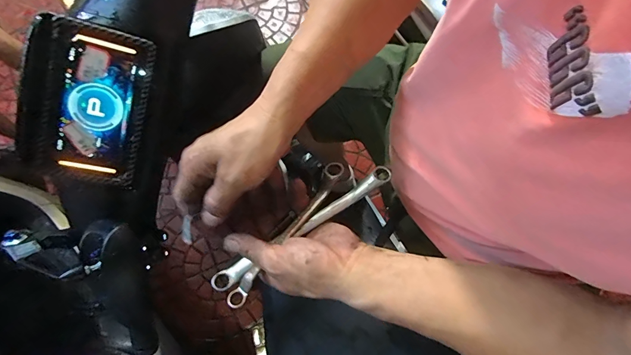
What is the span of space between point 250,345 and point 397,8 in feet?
3.77

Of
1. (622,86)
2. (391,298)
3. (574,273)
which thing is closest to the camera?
(622,86)

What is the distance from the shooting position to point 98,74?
379mm

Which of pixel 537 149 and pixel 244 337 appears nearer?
pixel 537 149

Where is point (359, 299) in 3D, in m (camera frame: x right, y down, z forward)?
(0.041, 0.113, 0.336)

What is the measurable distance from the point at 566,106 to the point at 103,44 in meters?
0.41

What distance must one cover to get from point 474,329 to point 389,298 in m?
0.07

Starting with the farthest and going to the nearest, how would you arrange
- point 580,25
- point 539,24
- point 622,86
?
point 539,24 → point 580,25 → point 622,86

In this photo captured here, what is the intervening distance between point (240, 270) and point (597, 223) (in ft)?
1.02

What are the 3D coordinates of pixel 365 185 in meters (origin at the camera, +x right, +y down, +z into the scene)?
(0.059, 0.010, 0.422)

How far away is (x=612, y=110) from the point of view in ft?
0.54

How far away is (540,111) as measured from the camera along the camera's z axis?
0.21 m

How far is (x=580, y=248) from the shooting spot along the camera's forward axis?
21.9 centimetres

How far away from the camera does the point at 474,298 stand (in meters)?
0.32

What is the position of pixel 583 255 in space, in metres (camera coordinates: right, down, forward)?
(0.165, 0.048, 0.220)

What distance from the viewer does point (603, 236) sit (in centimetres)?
19.7

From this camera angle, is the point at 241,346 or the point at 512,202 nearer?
the point at 512,202

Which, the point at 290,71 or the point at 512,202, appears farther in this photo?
the point at 290,71

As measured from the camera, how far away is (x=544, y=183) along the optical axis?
22.1 cm

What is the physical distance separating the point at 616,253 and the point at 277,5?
168.8cm

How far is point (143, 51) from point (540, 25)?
36.0cm

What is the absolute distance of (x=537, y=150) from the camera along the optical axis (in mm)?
215

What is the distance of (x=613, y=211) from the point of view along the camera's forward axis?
0.609 ft
